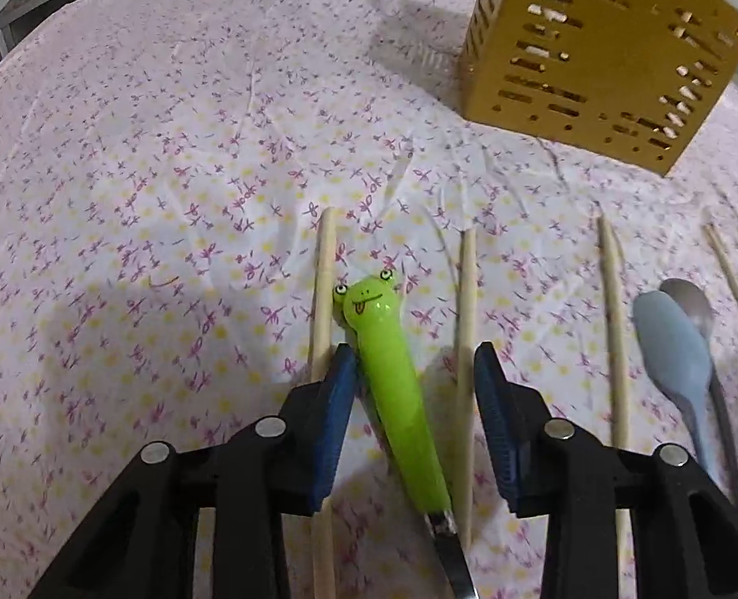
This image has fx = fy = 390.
In camera coordinates, the point at (258, 205) has a depth of 15 cm.
Looking through the camera, the point at (660, 103) is about 16 cm away.
Depth-wise, of the point at (680, 344) and the point at (506, 550), the nearer is the point at (506, 550).
The depth at the point at (396, 154) is 17 cm.
From the viewpoint of this photo, the point at (436, 441) is 12 cm away.
The point at (470, 394) lies at roughly 13 cm from the camera.
